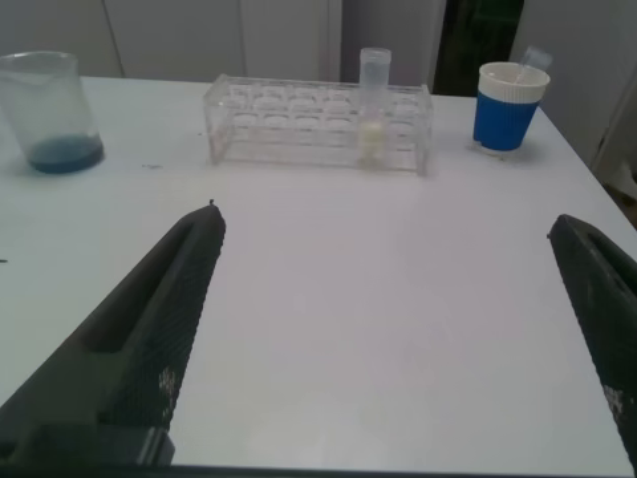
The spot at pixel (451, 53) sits 259 cm from the camera.
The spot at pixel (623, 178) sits 158 cm from the camera.
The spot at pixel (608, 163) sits 154 cm from the camera.
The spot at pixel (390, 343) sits 30 cm from the camera.
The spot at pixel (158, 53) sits 137 cm from the camera.
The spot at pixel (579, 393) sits 26 cm from the camera.
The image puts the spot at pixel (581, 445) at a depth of 24 cm.
